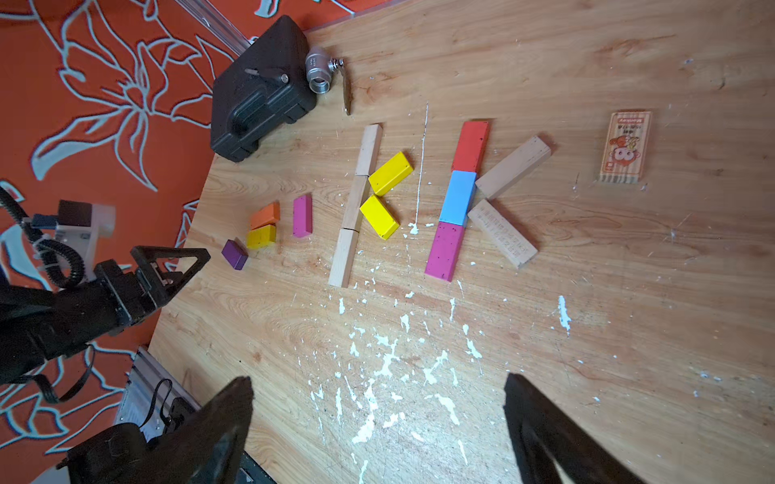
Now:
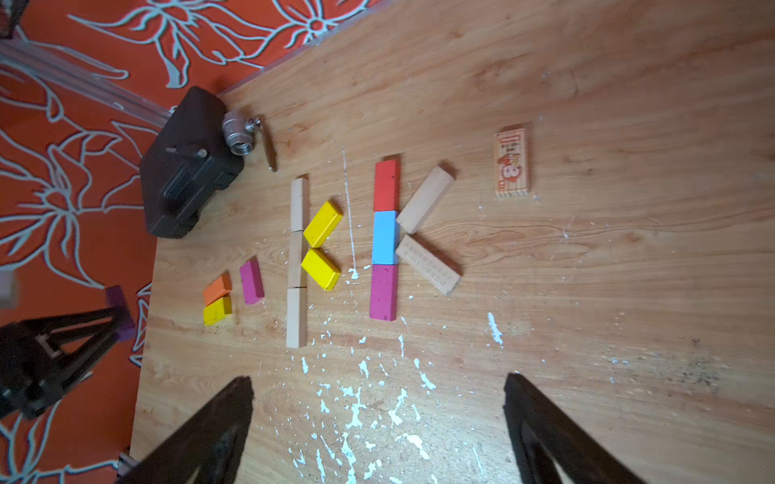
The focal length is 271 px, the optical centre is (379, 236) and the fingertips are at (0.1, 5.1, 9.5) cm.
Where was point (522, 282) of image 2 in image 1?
[608, 272]
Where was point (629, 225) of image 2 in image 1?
[757, 237]
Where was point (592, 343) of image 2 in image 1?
[680, 350]
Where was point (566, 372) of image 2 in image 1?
[639, 374]
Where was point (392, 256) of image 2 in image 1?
[462, 218]
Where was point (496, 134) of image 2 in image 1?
[614, 113]
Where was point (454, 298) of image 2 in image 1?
[522, 273]
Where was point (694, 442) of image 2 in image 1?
out of view
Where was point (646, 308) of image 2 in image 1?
[757, 328]
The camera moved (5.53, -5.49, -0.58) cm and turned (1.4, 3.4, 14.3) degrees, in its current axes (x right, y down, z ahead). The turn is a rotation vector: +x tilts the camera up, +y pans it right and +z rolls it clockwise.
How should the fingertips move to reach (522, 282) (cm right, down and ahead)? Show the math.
Match in image 1: (608, 272)
Lens distortion: small
With the camera's turn undone = (608, 272) rotated by (-1.4, -3.4, -14.3) degrees = (584, 224)
Disparity in x = 584 - 522 = 62 px
Pixels from centre = 584 - 379 = 205 px
Depth = (focal length * move right - pixels from centre * move ahead) / disparity = (271 * 5.53 - 205 * (-0.58)) / 62 = (1498.63 - (-118.9)) / 62 = 1617.53 / 62 = 26.1 cm
Right of the camera: about 13.8 cm
Down from the camera: about 4.2 cm
Offset = (right, down, depth) - fingertips = (13.8, 4.2, 26.1) - (0.1, 5.1, 9.5) = (13.7, -0.9, 16.6) cm
Between the fingers? no
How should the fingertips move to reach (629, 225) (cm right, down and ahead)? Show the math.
Match in image 1: (757, 237)
Lens distortion: small
With the camera's turn undone = (757, 237) rotated by (-1.4, -3.4, -14.3) degrees = (703, 159)
Disparity in x = 703 - 629 = 74 px
Pixels from centre = 703 - 379 = 324 px
Depth = (focal length * move right - pixels from centre * move ahead) / disparity = (271 * 5.53 - 324 * (-0.58)) / 74 = (1498.63 - (-187.92)) / 74 = 1686.55 / 74 = 22.8 cm
Right of the camera = (x - centre x) * depth / focal length = (629 - 379) * 22.8 / 271 = 21.0 cm
Down from the camera = (y - centre y) * depth / focal length = (225 - 236) * 22.8 / 271 = -0.9 cm
Offset = (right, down, depth) - fingertips = (21.0, -0.9, 22.8) - (0.1, 5.1, 9.5) = (20.9, -6.0, 13.3) cm
Between the fingers? no
